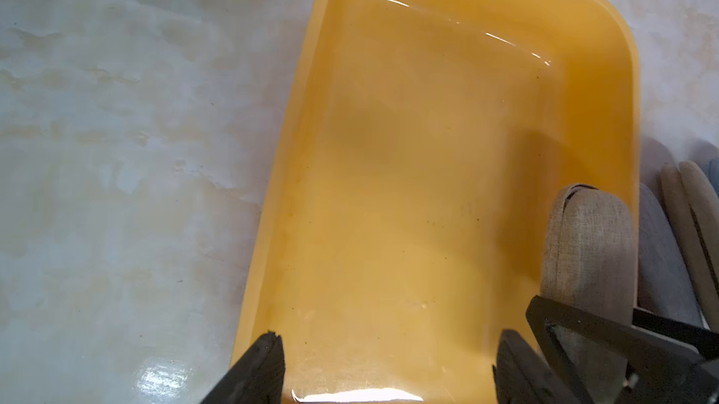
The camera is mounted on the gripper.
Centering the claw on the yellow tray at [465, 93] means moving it 7.2 centimetres right and 1.0 centimetres up.
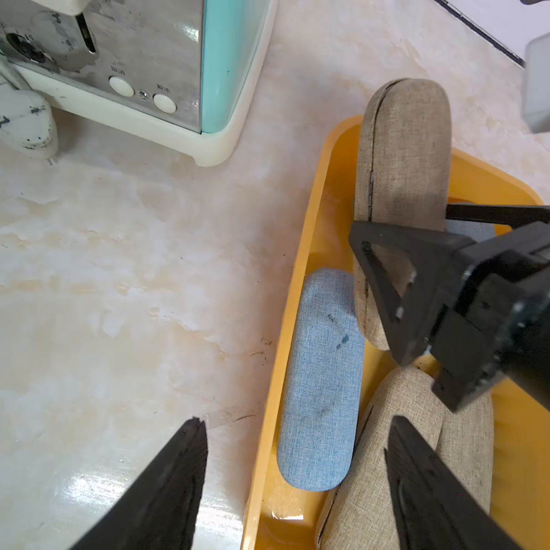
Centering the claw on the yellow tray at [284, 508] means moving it 0.5 centimetres left and 18.2 centimetres down.
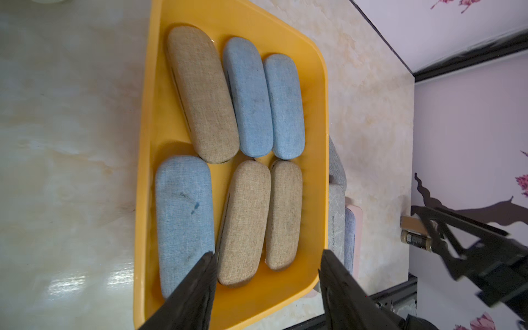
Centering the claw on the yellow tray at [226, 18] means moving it 4.9 centimetres left and 13.1 centimetres up.
